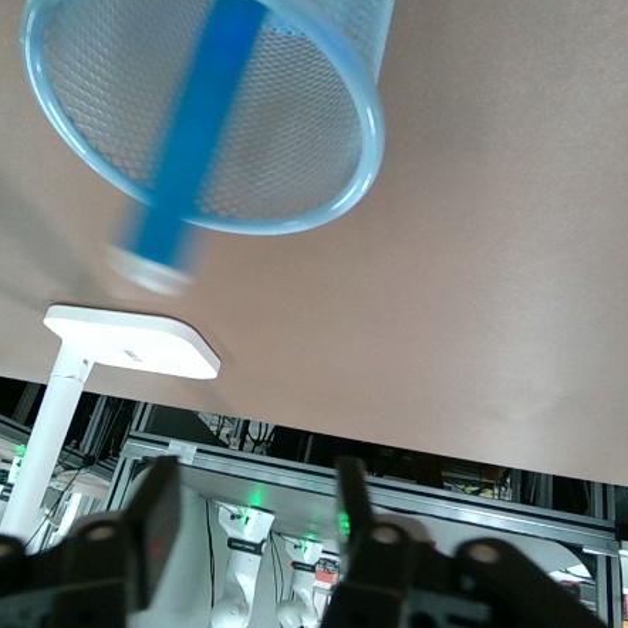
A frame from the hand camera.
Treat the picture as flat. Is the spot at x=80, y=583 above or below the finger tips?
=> Below
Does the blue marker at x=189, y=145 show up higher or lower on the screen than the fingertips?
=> Higher
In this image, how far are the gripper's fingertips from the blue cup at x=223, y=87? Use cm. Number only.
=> 11.3
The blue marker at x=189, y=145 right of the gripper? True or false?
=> False
